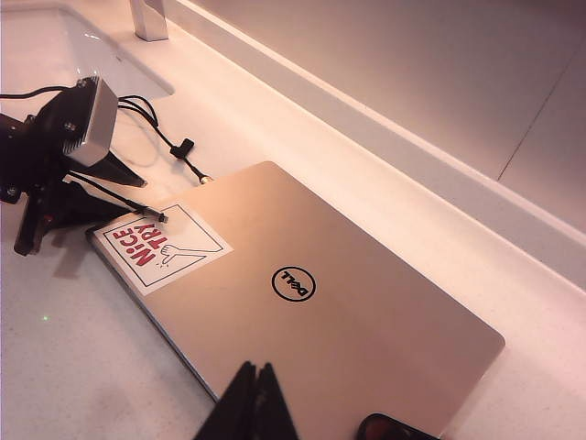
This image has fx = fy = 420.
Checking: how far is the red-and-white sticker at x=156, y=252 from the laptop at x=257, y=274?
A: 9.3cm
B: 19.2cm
A
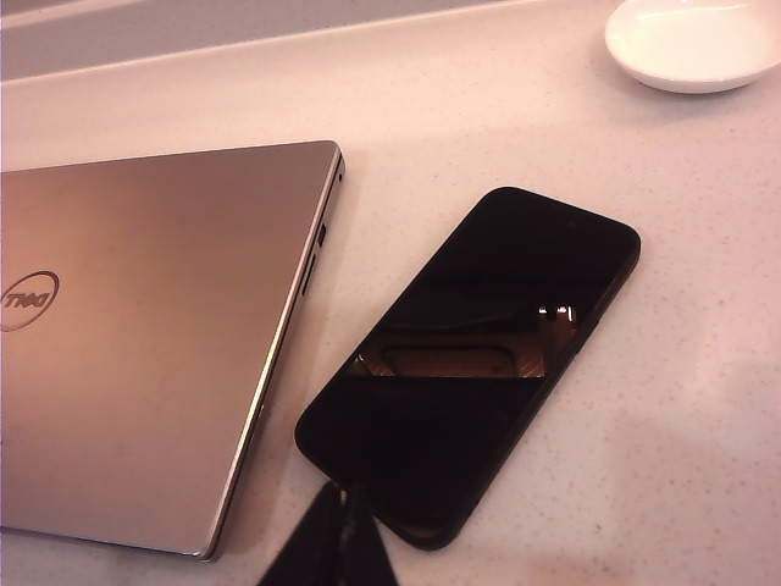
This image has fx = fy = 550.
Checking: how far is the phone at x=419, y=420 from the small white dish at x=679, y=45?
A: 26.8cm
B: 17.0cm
A
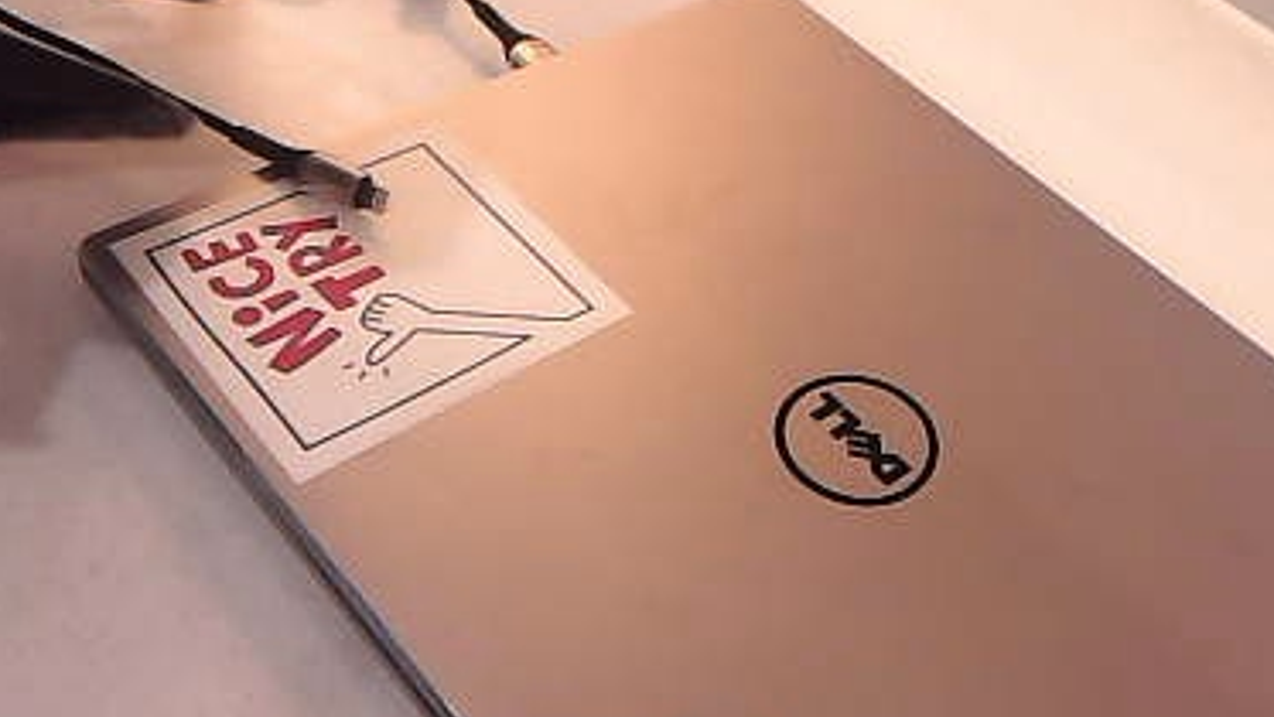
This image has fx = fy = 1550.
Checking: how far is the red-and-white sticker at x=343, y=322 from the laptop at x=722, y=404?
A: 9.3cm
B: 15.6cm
A
